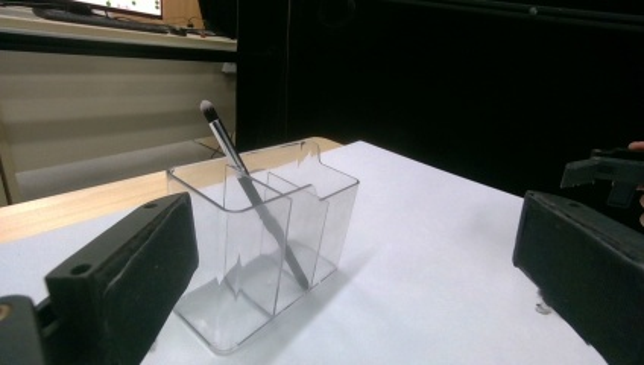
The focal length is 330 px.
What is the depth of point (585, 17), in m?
0.91
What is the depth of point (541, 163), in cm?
105.9
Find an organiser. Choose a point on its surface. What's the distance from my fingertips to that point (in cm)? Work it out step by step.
Where the fingertips would meet: at (352, 201), depth ~ 11.2 cm
Organiser: at (274, 213), depth ~ 17.8 cm
Forward = object depth - fingertip depth = 17.8 - 11.2 = 6.6 cm
Right of the fingertips ~ -3.6 cm
Down from the fingertips ~ 1.1 cm
Distance = sqrt(forward**2 + right**2 + down**2) = sqrt(6.6**2 + (-3.6)**2 + 1.1**2) = 7.6 cm
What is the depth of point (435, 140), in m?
1.25
